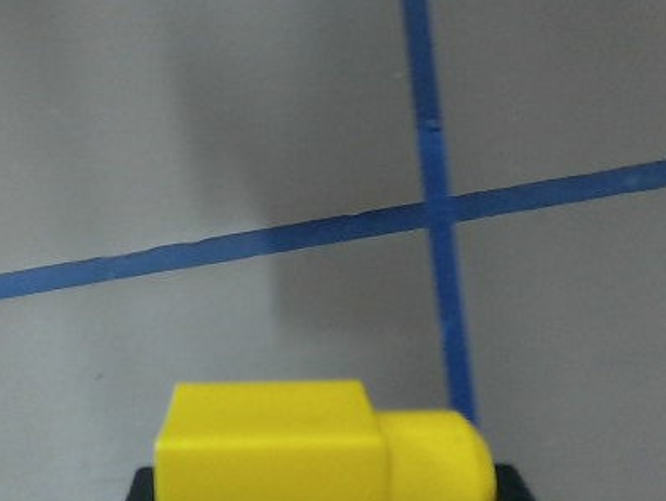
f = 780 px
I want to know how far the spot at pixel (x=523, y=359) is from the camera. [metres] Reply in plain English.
Somewhere near 0.319 m.

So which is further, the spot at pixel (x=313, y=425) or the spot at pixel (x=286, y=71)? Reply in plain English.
The spot at pixel (x=286, y=71) is more distant.

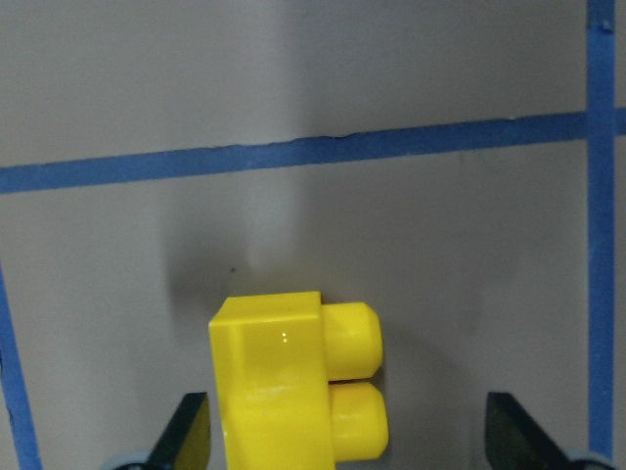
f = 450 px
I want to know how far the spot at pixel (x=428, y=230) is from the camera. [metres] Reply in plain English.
Somewhere near 0.175 m.

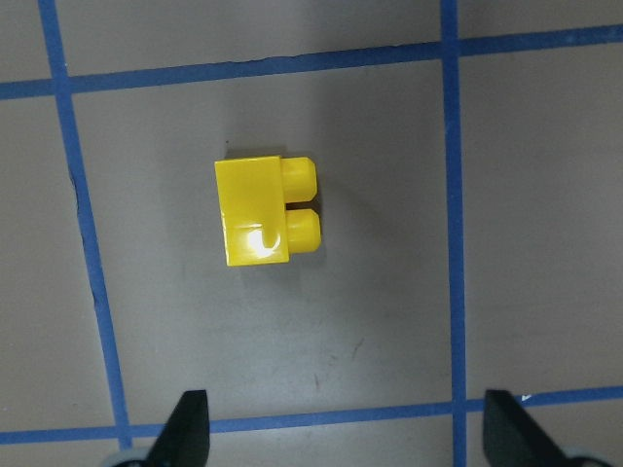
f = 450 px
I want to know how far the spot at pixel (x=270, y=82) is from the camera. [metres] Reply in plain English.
Somewhere near 0.276 m.

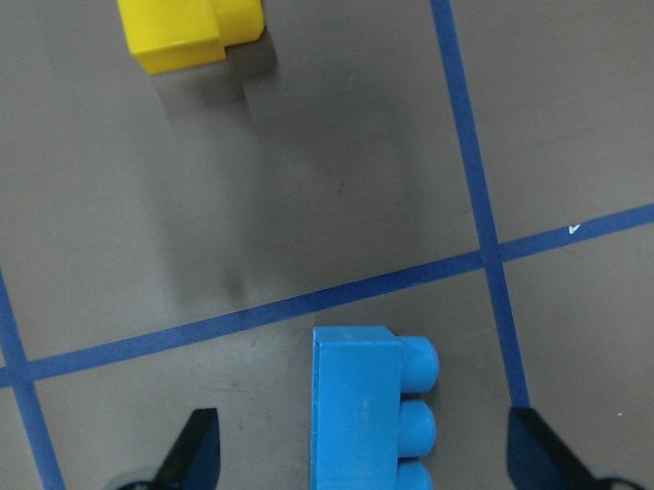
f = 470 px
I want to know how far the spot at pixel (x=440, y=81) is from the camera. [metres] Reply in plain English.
Somewhere near 0.237 m.

